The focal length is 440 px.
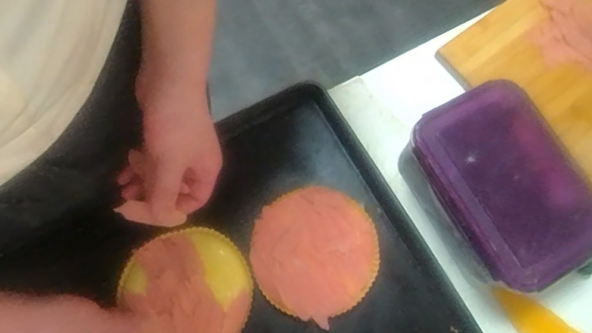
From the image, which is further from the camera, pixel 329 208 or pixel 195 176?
pixel 329 208

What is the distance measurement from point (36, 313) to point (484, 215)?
1.365ft

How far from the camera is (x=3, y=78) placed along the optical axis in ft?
0.780

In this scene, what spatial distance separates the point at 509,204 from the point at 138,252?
410 mm

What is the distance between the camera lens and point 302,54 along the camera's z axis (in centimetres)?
160.4

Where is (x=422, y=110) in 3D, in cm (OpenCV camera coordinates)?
(19.8, -8.7, 68.0)

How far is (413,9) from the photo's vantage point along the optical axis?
164.6 cm

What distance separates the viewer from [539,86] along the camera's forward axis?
62.3 cm

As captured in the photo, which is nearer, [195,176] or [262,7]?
[195,176]

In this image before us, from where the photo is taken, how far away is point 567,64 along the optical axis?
61.0 centimetres

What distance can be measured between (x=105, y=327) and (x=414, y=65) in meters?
0.524

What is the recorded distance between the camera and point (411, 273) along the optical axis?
52.6 centimetres

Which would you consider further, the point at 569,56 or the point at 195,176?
the point at 569,56

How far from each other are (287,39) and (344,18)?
234 millimetres

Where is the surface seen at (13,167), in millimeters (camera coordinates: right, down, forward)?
(-203, 1, 322)

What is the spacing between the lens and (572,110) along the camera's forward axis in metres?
0.614

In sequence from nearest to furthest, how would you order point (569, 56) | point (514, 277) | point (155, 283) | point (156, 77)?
point (156, 77) < point (514, 277) < point (155, 283) < point (569, 56)

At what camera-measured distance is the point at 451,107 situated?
19.21 inches

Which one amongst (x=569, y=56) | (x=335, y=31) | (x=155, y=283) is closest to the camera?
(x=155, y=283)

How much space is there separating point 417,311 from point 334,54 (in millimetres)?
1243

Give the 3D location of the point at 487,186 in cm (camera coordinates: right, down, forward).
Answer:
(20.0, 2.1, 45.2)

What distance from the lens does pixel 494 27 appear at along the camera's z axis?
62.7 centimetres

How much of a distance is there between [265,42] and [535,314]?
51.89 inches
